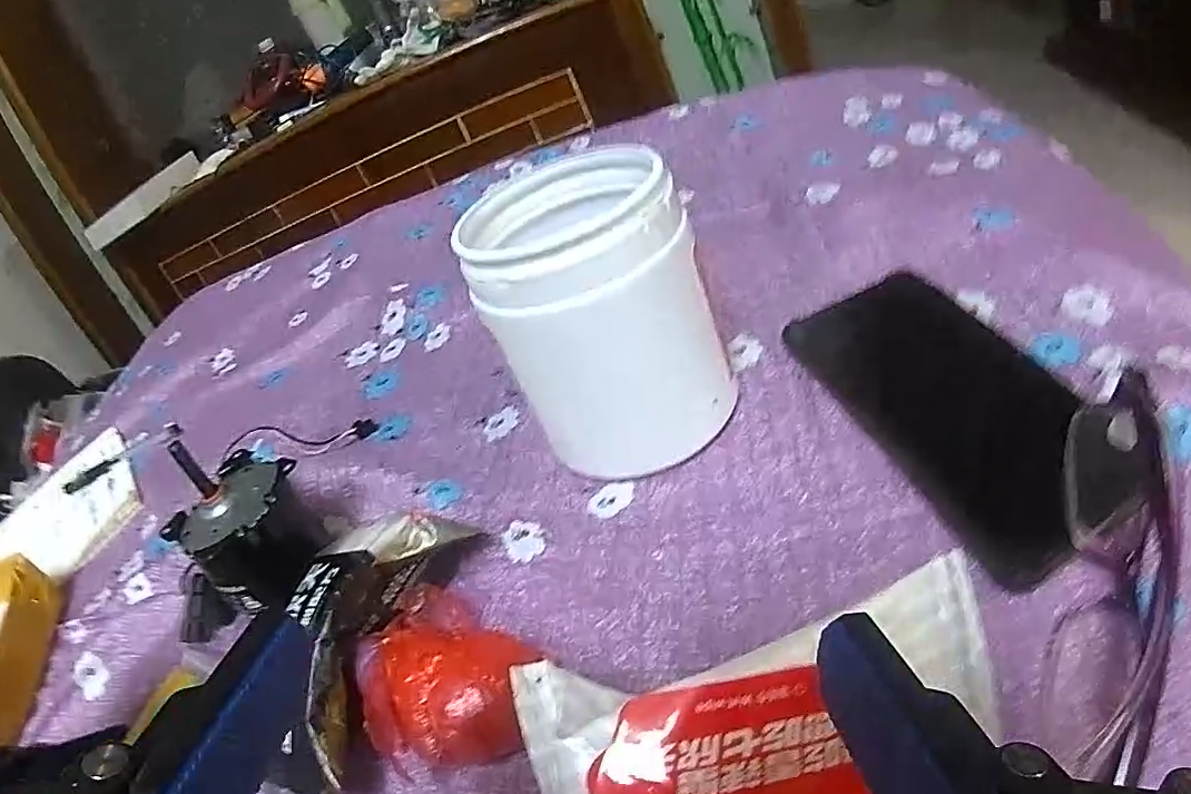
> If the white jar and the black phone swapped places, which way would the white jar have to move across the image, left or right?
right
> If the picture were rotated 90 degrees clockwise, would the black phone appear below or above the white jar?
below
